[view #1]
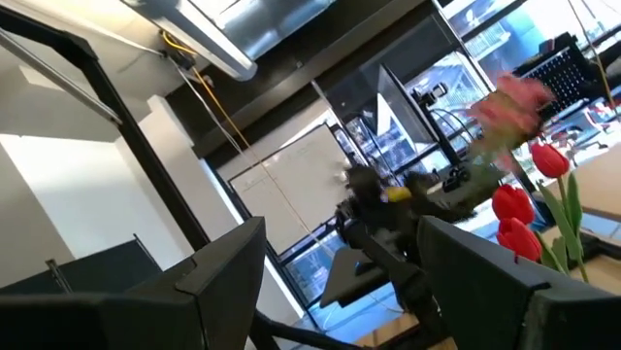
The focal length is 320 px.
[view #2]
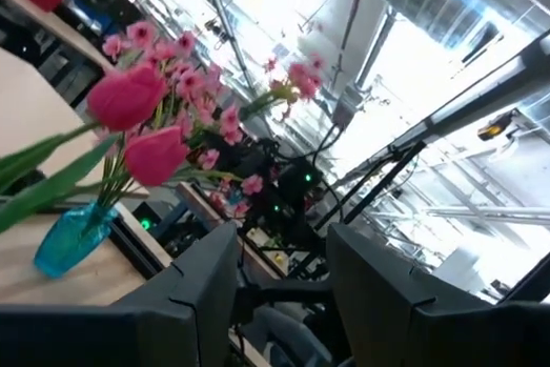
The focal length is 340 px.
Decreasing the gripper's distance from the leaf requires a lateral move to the left.
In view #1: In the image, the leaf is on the right.
